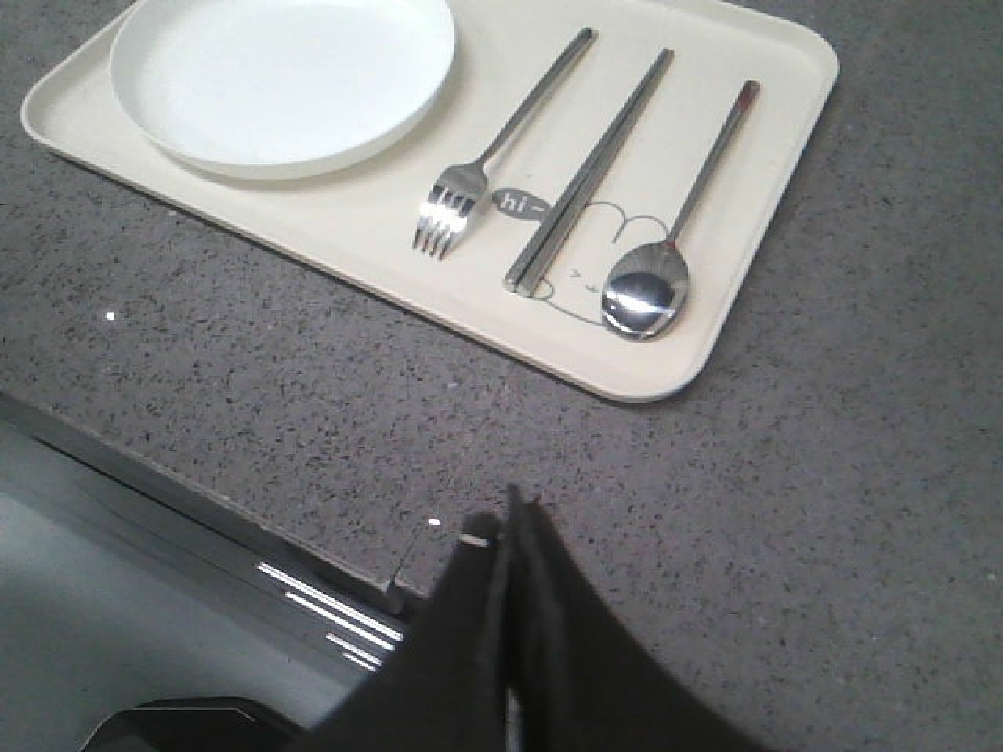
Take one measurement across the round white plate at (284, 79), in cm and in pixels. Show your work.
Physical size ≈ 17.1 cm
Edge pixels: (115, 90), (439, 90)
Apparent size = 439 - 115 = 324 px
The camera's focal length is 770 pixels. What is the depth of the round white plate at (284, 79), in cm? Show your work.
Depth = focal length * physical size / apparent size = 770 * 17.1 / 324 = 40.6 cm
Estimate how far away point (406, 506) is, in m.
0.304
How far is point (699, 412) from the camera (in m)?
0.325
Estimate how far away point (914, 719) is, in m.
0.264
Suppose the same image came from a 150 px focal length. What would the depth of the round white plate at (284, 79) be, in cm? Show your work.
Depth = focal length * physical size / apparent size = 150 * 17.1 / 324 = 7.9 cm
